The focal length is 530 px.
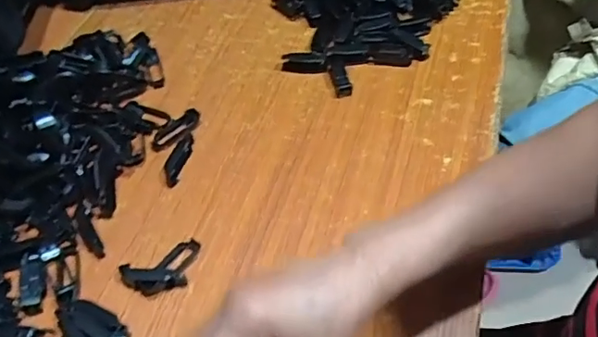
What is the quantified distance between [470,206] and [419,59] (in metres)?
0.265

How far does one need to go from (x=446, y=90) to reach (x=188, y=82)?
271mm

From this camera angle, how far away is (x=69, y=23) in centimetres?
64.9

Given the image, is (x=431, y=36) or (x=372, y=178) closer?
(x=372, y=178)

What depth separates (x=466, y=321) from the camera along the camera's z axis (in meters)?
0.391

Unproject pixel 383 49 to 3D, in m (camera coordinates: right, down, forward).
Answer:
(0.089, -0.126, 0.560)

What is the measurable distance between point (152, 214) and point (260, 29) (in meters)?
0.266

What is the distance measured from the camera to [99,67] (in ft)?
1.782

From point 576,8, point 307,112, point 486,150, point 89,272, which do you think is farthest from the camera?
point 576,8

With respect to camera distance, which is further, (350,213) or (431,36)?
(431,36)

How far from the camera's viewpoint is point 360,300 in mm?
314

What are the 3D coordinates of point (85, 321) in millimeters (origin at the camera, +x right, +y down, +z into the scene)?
(-159, 114, 396)

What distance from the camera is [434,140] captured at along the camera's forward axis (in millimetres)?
498

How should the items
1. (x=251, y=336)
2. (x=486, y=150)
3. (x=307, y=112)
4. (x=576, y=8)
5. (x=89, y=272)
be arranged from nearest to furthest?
(x=251, y=336) < (x=89, y=272) < (x=486, y=150) < (x=307, y=112) < (x=576, y=8)

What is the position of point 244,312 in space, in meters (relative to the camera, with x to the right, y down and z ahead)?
(-0.031, 0.082, 0.302)

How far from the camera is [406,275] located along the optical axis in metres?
0.326

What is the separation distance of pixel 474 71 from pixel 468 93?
1.39 inches

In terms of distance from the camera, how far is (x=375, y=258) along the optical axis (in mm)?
325

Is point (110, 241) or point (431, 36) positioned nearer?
point (110, 241)

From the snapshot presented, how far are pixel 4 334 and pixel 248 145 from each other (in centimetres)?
25.2

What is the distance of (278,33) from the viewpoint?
2.004 ft

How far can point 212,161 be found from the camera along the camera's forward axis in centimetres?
50.7

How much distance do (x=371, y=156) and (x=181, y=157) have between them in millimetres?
179
